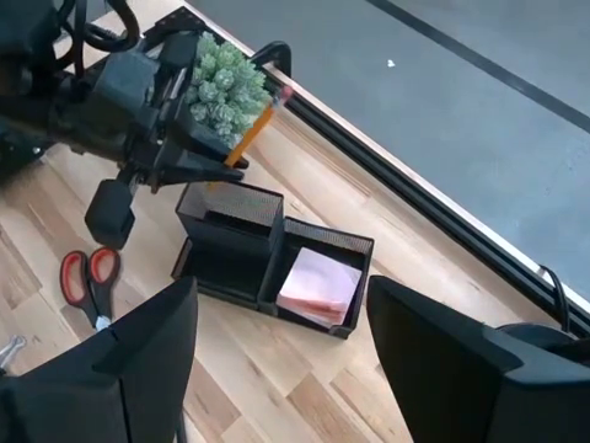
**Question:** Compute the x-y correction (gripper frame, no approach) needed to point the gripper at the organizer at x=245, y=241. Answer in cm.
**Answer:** Left by 1.8 centimetres and down by 11.6 centimetres.

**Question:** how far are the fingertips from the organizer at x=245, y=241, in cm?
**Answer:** 32.3 centimetres.

